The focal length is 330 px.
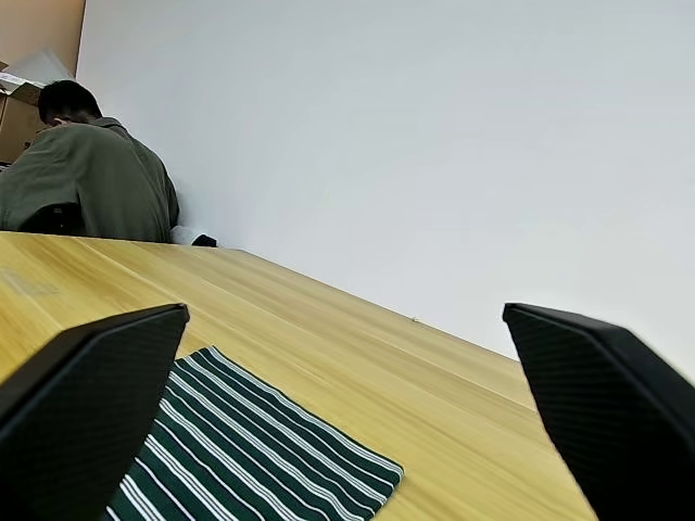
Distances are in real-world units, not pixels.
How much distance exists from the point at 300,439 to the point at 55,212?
3.134 ft

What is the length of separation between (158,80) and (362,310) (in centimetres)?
122.0

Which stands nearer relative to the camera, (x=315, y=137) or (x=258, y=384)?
(x=258, y=384)

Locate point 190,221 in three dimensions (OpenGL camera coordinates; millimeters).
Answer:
(-578, 215, -1217)

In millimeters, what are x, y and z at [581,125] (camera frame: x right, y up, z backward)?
(422, 279, -594)

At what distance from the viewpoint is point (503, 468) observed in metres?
0.369

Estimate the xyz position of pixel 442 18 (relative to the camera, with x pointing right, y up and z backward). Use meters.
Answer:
(0.202, 0.555, -0.700)

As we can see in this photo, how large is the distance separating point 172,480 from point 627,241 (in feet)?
2.416

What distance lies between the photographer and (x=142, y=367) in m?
0.073

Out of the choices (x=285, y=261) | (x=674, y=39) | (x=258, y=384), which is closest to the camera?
(x=258, y=384)

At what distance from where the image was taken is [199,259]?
851 mm

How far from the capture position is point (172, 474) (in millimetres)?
254

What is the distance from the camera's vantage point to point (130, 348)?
2.72 inches

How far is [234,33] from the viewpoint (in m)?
1.032

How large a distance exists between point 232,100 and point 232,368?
0.968m

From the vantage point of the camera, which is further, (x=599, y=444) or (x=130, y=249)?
(x=130, y=249)

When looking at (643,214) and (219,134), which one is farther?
(219,134)

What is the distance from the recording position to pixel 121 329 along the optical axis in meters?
0.067

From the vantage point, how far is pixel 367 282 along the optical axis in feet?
2.823

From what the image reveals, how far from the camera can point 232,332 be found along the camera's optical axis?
1.696ft

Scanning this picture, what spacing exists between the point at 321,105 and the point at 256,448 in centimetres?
85.5

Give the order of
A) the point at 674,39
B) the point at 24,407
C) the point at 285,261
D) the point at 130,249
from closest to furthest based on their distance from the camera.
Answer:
the point at 24,407
the point at 674,39
the point at 130,249
the point at 285,261

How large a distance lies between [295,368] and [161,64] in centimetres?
136.2
